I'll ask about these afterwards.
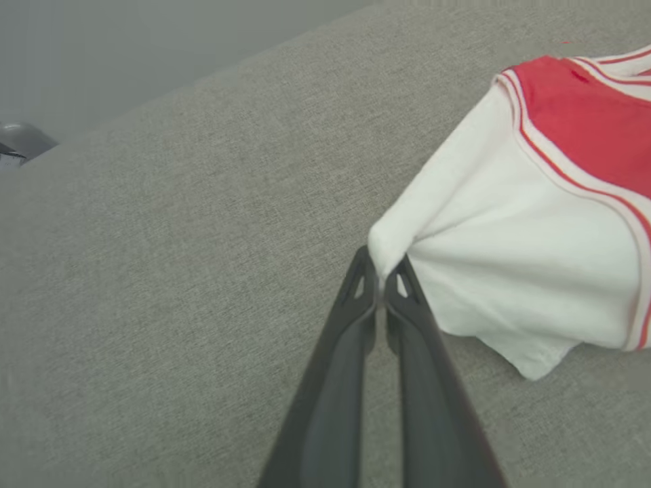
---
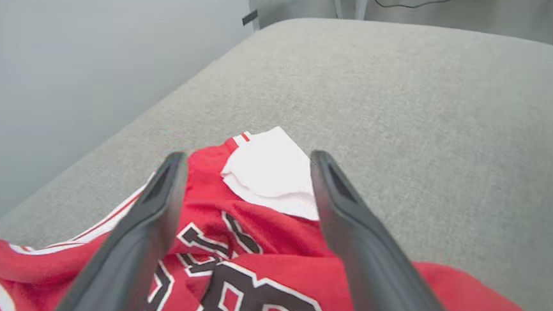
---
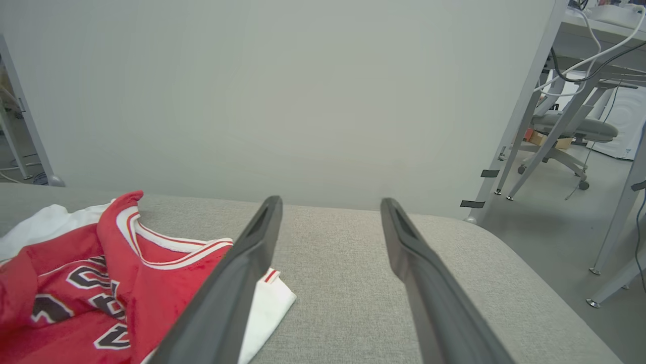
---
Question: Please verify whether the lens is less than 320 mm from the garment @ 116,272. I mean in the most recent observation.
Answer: Yes

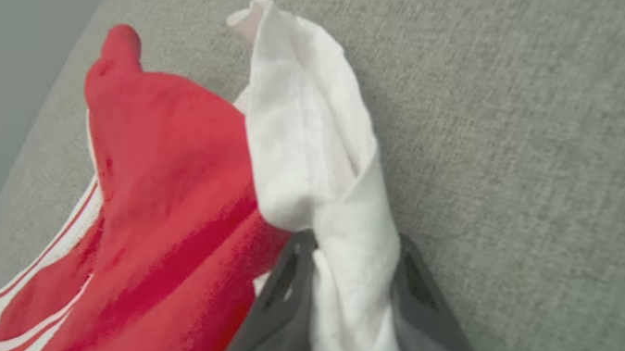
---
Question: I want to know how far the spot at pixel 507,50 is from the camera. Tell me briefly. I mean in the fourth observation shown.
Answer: Roughly 117 mm.

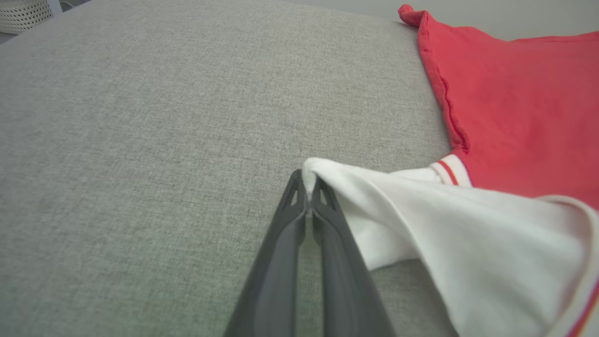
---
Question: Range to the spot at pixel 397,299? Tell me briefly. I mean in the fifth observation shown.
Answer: Around 95 mm.

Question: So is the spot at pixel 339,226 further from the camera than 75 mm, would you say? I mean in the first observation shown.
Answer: Yes

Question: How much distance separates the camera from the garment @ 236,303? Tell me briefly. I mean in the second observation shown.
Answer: Maybe 179 mm.

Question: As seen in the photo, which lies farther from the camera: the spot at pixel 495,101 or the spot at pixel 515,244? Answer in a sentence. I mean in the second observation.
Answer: The spot at pixel 495,101 is further.

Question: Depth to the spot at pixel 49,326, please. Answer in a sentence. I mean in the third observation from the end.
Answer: It's about 182 mm away.

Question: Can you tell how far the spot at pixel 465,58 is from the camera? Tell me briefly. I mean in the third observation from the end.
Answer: Maybe 512 mm.

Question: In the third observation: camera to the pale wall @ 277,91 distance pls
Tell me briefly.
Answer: Roughly 549 mm.

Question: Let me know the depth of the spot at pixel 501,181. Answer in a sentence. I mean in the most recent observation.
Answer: I'd say 126 mm.

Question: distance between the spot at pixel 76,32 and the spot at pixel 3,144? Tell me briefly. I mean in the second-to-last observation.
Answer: 163 mm or so.

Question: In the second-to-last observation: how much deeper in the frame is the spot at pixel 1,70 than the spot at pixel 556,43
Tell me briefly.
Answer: Looks like 438 mm.

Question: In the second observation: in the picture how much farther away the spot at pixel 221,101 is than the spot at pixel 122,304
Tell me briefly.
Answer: Close to 333 mm.

